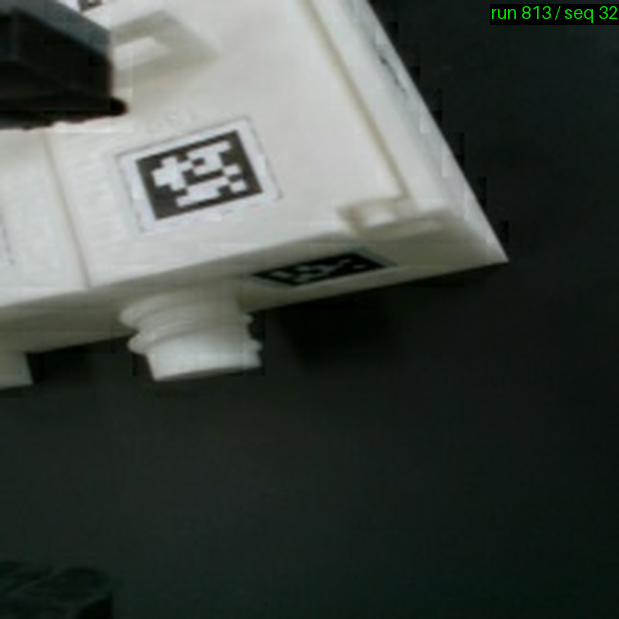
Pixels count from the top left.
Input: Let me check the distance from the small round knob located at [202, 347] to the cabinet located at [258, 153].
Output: 2.3 inches
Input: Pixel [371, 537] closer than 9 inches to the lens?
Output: Yes
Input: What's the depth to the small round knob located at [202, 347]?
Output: 5.4 inches
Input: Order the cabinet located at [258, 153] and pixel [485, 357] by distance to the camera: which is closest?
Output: The cabinet located at [258, 153]
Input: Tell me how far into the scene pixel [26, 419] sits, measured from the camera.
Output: 7.6 inches
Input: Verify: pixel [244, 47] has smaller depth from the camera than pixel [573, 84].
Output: Yes
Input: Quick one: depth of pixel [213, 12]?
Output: 5.1 inches
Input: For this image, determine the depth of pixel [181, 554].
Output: 6.7 inches
